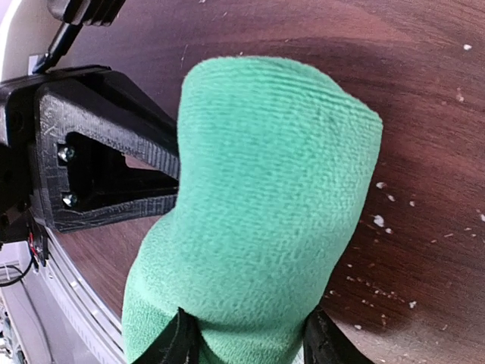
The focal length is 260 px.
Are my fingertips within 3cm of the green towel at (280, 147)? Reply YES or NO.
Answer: NO
